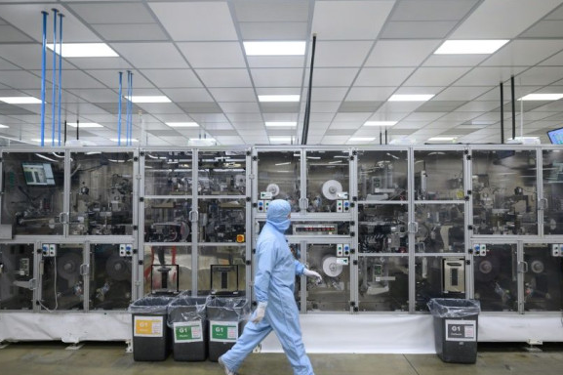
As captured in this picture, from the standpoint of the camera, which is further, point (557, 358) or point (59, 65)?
point (59, 65)

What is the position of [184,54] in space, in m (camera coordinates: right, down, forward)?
(-1.05, -1.46, 3.68)

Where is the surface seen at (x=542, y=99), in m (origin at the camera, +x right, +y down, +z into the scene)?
(4.15, -1.40, 5.16)

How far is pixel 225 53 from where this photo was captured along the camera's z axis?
363cm

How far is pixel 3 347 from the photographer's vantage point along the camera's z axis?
10.2 feet

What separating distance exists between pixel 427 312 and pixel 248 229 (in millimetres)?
1828

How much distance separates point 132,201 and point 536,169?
12.6ft

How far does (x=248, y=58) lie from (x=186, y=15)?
3.05 feet

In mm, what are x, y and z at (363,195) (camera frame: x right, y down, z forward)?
(789, 81, 3156)

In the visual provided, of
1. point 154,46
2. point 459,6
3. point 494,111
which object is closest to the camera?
point 459,6

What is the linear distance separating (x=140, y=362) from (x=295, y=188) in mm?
2030

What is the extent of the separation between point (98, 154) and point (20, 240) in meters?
1.06

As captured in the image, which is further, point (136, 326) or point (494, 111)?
point (494, 111)

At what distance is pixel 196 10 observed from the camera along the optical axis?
2.86 meters

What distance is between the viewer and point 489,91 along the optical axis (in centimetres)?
478

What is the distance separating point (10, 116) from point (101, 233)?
16.3ft

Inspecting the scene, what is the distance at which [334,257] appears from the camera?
3147 mm

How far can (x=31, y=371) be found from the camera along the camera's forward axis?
270cm

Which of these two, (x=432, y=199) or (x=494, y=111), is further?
(x=494, y=111)

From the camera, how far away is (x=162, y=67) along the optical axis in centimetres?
405

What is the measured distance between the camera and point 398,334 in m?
2.98

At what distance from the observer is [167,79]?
4.44 metres

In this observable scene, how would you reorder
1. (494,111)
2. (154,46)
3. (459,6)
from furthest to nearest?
(494,111) > (154,46) > (459,6)
